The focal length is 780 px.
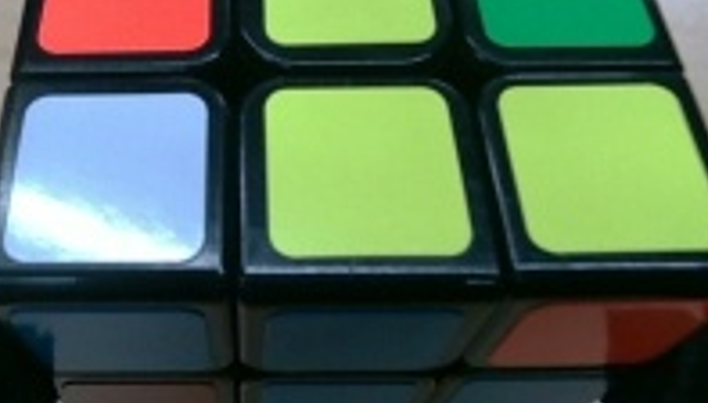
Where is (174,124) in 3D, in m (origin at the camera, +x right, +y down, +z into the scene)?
(-0.015, -0.006, 0.062)

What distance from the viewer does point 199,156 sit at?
61 millimetres

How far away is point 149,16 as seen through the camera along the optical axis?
0.219ft

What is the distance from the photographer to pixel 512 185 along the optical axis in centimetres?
6.3

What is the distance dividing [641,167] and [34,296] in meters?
0.048

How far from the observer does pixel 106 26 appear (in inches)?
2.58

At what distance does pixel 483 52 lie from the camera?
69mm

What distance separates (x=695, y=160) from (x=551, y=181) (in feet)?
0.040

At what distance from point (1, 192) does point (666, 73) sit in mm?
56

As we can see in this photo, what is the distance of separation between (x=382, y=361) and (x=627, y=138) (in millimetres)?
28

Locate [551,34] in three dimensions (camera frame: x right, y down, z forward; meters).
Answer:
(0.017, -0.015, 0.071)

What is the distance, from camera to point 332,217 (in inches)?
2.36

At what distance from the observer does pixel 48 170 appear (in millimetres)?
59

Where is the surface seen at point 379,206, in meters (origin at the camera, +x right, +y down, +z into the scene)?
(0.002, 0.000, 0.061)

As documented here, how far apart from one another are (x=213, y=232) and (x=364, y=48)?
0.021 metres

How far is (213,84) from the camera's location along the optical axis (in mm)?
65

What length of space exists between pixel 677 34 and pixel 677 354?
160mm

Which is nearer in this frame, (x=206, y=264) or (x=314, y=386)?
(x=206, y=264)

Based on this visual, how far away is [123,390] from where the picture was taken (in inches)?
2.97
